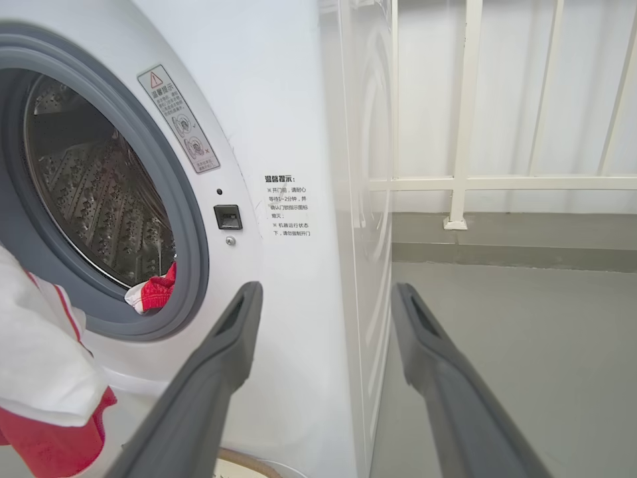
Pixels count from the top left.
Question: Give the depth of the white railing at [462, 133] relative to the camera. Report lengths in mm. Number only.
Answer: 1058

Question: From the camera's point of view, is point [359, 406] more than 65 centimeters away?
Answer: no

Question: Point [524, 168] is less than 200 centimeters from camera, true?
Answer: yes

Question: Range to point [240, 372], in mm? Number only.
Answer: 82

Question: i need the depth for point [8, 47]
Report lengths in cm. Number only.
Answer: 26.9

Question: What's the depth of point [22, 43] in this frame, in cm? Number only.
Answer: 26.5

